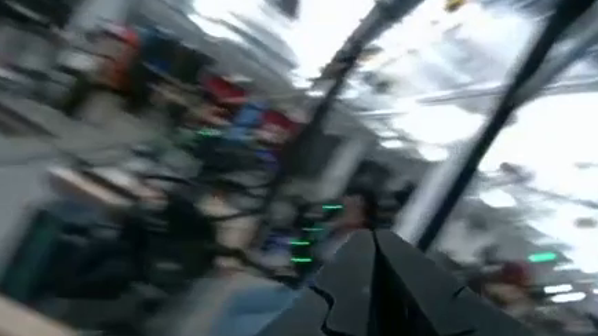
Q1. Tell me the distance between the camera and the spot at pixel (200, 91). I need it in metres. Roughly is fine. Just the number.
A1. 4.9

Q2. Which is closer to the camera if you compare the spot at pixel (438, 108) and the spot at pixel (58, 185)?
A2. spot at pixel (58, 185)

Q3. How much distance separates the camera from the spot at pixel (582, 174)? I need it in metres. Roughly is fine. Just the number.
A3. 3.9

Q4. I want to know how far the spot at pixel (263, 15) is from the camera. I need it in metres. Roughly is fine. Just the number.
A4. 4.7

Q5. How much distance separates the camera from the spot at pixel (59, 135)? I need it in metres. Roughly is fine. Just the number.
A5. 4.6

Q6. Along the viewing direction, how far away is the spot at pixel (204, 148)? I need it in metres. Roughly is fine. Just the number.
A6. 4.2

